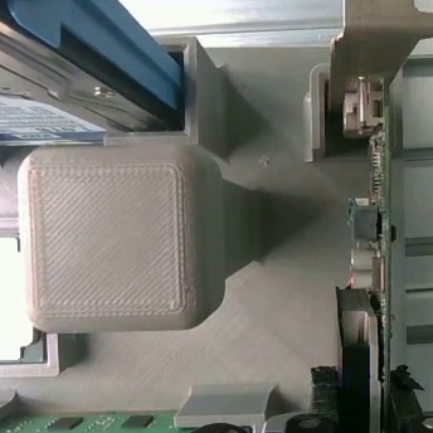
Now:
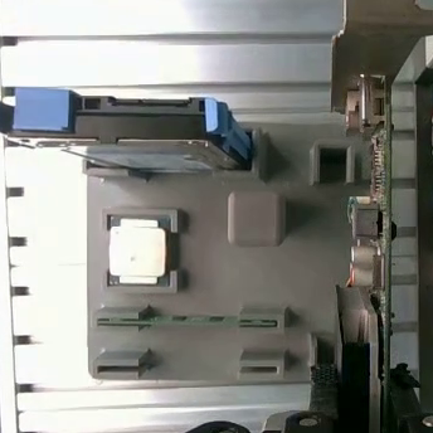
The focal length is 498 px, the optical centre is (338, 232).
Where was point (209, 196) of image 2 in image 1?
hidden
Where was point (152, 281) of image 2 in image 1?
[12, 355]
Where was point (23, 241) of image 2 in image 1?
out of view
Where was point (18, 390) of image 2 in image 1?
out of view
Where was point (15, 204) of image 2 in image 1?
out of view
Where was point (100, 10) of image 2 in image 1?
out of view
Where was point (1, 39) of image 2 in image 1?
out of view
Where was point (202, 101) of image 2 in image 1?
out of view
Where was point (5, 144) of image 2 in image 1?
out of view
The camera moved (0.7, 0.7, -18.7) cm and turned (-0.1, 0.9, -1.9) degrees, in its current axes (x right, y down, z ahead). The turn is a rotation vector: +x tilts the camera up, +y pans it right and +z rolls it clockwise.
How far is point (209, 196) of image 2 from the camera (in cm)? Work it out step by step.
Match in image 1: hidden, so can't triangulate
Estimated depth: about 39.5 cm
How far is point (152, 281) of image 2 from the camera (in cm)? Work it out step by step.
Match in image 1: (12, 355)
Lens distortion: too large to triangulate
Estimated depth: about 38.2 cm
